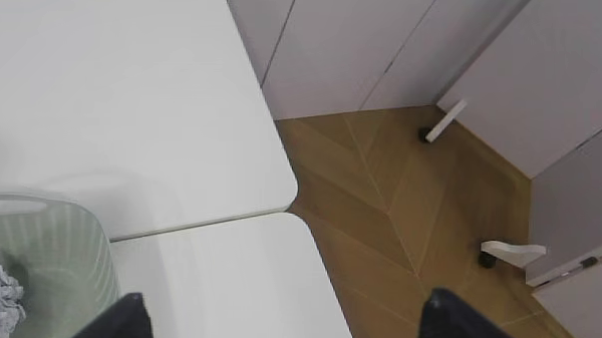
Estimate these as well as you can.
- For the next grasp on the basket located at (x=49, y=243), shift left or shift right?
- Left.
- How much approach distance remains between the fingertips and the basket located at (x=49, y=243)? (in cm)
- Roughly 26 cm.
